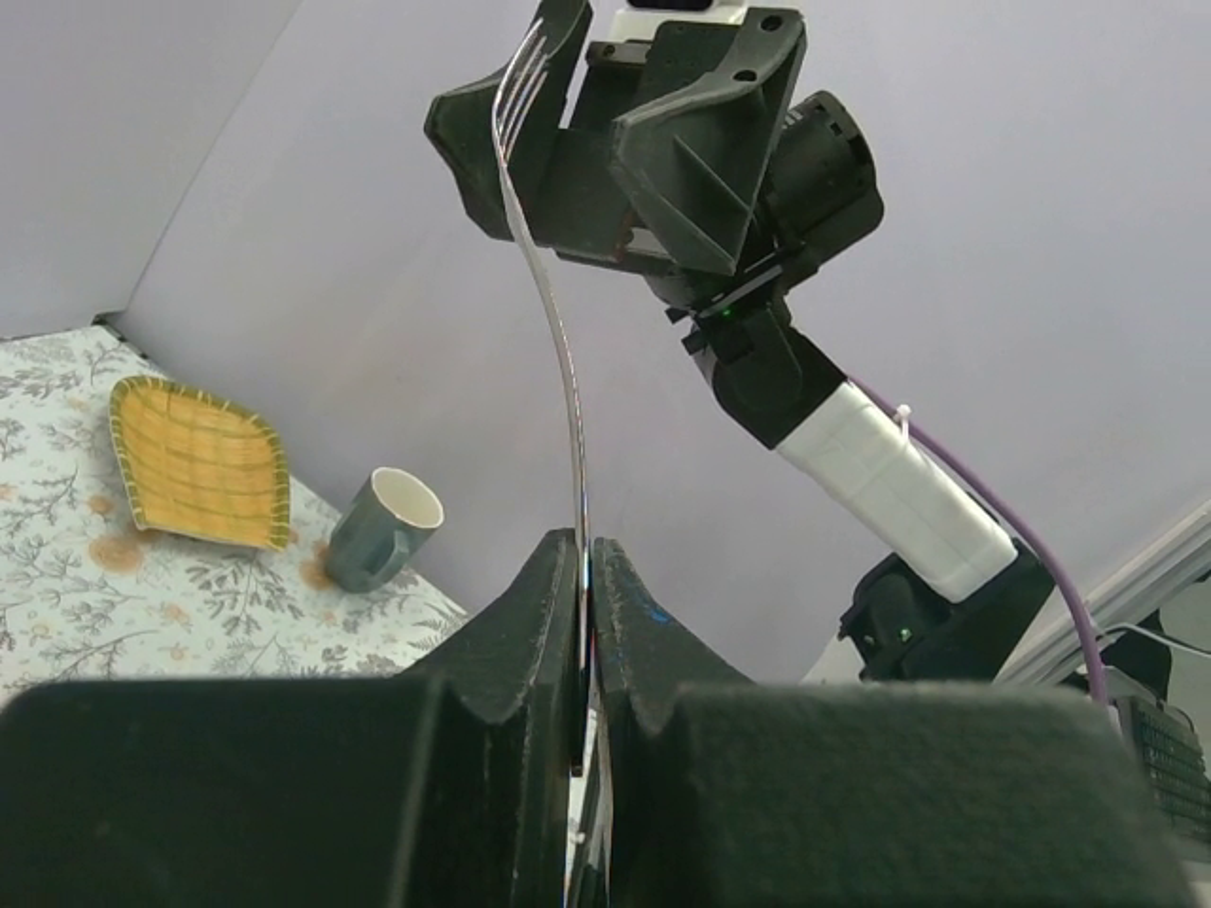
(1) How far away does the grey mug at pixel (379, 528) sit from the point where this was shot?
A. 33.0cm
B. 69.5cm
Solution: B. 69.5cm
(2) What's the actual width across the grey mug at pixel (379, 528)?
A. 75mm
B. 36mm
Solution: A. 75mm
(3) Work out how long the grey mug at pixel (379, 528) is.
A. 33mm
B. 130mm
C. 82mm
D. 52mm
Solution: B. 130mm
